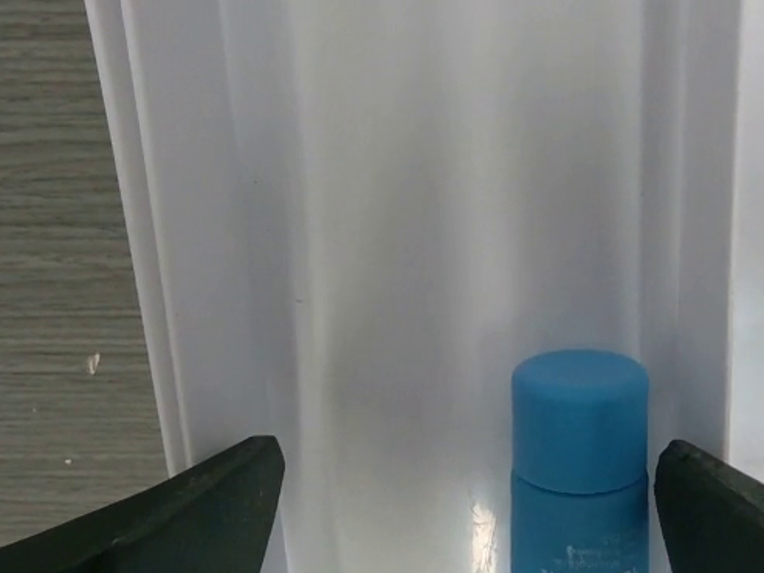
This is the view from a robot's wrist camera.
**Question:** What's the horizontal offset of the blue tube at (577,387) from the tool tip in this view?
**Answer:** 0.02 metres right.

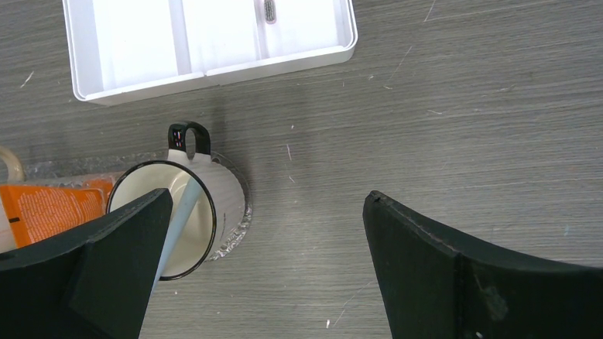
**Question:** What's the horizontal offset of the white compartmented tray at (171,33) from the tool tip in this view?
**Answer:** 0.10 metres left.

